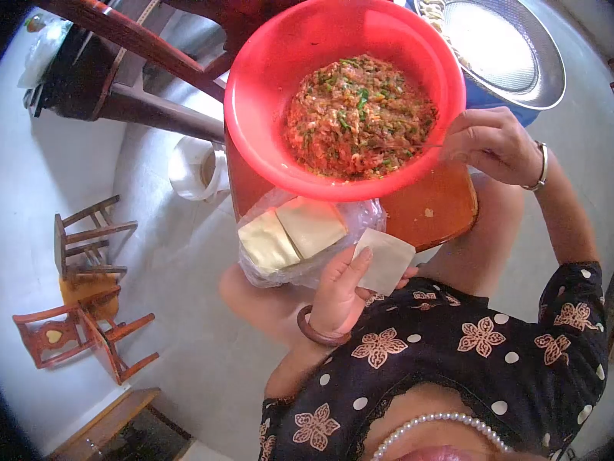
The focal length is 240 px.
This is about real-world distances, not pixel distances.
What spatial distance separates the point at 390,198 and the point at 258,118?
24.5cm

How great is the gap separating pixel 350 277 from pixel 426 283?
26.4 cm

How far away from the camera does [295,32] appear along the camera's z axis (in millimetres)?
281

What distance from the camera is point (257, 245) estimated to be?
1.068ft

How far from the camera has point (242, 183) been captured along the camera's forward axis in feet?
1.37

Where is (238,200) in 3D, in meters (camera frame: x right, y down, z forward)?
(-0.128, -0.055, 0.427)

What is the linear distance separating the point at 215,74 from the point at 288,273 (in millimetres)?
384

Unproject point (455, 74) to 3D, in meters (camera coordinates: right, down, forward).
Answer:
(0.187, -0.202, 0.209)

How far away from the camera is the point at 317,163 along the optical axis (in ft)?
1.11

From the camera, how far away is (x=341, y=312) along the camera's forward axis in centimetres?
25.6

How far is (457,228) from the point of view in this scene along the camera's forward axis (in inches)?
13.26

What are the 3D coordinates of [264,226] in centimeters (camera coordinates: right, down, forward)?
(-5.8, -0.5, 31.7)

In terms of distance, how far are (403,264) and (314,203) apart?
0.13 meters

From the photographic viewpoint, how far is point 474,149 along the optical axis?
0.527 ft

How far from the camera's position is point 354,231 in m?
0.33

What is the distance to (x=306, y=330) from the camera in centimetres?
27.7
